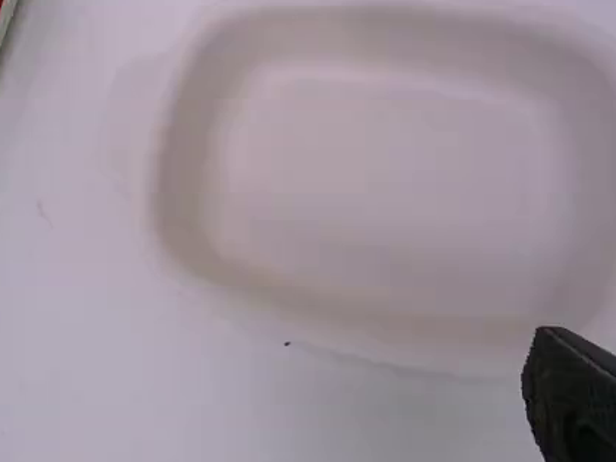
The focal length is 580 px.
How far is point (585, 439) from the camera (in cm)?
8.1
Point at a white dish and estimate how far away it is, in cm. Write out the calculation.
Position in the image: (402, 182)
Opposite edges: (386, 360), (417, 3)
Span in the image = √((417 − 386)² + (360 − 3)²) = 358 px
Actual span ≈ 14.6 cm
Depth = focal length × actual span ÷ span in the image = 580 × 14.6 ÷ 358 = 23.7 cm
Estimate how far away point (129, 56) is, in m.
0.31
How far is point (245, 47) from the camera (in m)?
0.27
